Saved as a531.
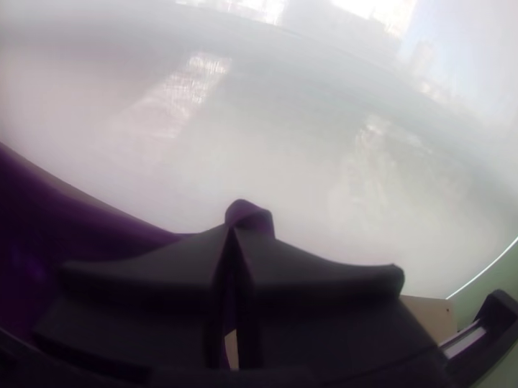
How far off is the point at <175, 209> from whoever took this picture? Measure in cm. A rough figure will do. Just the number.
27
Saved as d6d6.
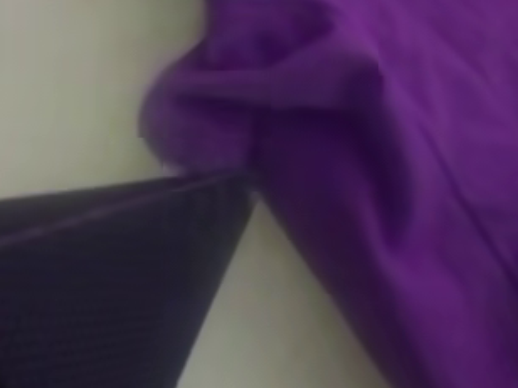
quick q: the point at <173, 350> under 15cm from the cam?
Yes
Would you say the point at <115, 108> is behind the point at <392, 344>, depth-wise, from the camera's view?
Yes
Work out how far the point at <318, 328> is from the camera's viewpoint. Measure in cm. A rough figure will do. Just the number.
20
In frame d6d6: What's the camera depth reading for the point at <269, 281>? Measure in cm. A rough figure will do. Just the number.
20
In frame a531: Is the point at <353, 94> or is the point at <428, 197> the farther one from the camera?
point at <428, 197>
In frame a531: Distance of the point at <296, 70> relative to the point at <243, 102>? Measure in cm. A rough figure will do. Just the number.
7
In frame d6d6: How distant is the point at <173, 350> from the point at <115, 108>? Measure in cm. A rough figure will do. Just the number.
15
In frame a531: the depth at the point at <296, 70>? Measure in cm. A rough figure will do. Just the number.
24
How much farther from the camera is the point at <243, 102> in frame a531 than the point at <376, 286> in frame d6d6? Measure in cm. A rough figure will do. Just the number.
12
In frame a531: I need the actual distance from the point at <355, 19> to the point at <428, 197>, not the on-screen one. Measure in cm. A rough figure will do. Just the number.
27
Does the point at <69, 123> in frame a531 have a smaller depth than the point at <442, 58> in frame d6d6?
No
